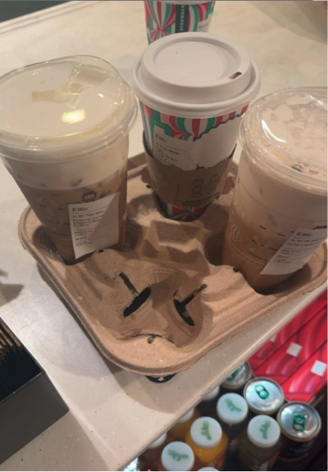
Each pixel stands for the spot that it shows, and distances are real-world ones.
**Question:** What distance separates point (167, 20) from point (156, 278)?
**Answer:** 26.0 centimetres.

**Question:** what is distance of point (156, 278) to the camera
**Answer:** 40.2 centimetres.

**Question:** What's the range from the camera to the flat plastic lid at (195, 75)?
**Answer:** 35.5 centimetres.

